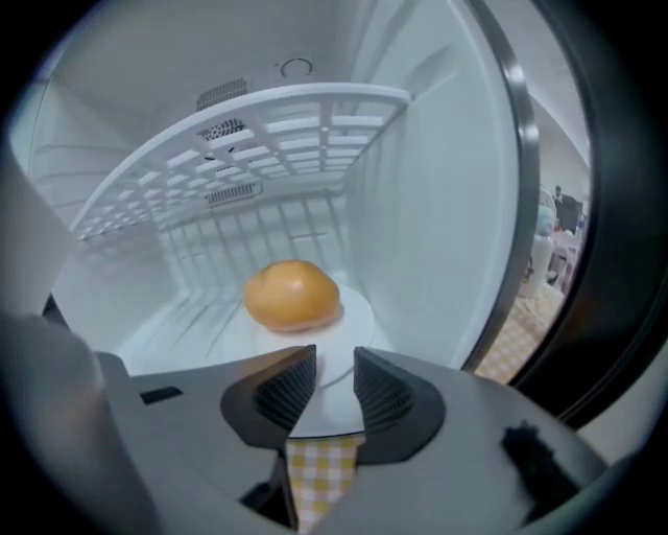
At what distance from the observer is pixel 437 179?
0.175 feet

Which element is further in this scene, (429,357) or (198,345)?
(198,345)

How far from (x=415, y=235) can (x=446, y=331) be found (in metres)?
0.050

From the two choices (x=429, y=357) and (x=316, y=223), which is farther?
(x=316, y=223)

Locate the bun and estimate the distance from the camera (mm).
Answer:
(292,293), 117 mm

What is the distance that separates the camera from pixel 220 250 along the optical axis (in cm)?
21.1

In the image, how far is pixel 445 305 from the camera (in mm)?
63

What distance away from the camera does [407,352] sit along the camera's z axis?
9.6 cm

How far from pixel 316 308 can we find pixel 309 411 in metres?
0.081

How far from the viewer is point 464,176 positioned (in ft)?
0.133

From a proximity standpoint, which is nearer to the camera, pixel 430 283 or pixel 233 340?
pixel 430 283

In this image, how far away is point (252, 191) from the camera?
0.622 feet

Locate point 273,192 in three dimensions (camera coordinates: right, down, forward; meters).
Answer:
(-0.085, -0.102, 0.194)

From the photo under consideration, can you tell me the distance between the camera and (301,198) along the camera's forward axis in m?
0.200

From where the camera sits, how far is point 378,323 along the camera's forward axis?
14.1cm

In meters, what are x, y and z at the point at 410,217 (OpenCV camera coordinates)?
(0.040, -0.027, 0.079)

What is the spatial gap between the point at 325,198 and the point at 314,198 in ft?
0.046

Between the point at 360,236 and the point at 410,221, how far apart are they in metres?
0.093
